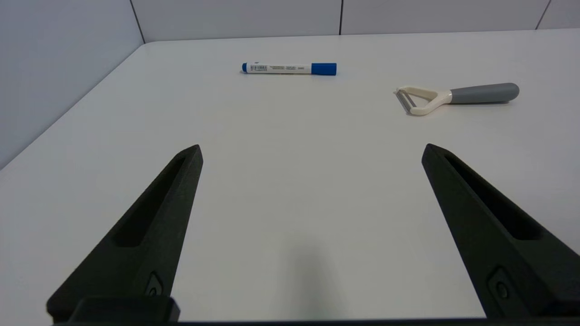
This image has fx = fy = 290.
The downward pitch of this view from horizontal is 40 deg.
